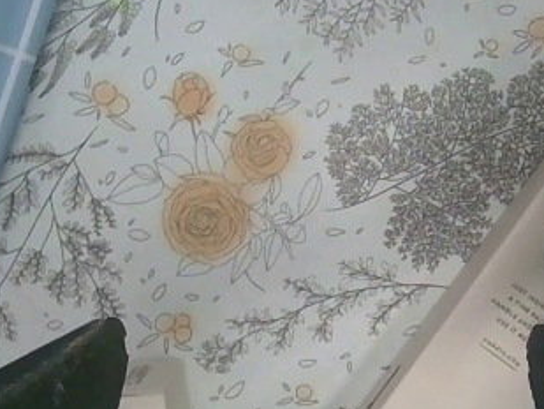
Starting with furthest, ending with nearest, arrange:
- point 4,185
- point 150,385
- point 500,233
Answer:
point 4,185 > point 500,233 > point 150,385

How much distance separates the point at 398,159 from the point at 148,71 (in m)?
0.120

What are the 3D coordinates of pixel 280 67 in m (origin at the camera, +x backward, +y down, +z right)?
(-0.321, -0.062, 0.005)

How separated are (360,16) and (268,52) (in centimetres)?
4.5

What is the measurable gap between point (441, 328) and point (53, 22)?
0.716ft

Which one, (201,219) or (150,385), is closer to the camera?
(150,385)

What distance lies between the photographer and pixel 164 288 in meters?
0.321

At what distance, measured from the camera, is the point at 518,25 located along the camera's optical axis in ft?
1.046

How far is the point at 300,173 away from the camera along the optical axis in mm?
320

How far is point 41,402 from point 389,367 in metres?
0.234

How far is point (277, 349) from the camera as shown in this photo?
0.320 m

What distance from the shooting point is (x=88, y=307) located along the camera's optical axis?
322 millimetres

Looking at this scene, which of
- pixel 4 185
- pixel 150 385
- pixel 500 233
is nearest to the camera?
pixel 150 385

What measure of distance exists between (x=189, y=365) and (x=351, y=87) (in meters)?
0.149

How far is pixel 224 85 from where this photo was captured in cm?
32.1

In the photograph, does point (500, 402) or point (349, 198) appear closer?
point (500, 402)

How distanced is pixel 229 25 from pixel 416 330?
0.164 meters

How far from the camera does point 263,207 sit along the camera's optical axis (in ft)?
1.052

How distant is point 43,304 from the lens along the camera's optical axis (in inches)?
12.68

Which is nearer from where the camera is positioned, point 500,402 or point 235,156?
point 500,402

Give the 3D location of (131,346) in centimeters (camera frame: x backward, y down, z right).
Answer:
(-32.2, 6.6, -6.5)

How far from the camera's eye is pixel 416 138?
1.048ft

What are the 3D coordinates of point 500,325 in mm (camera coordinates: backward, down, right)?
(-286, 51, 98)
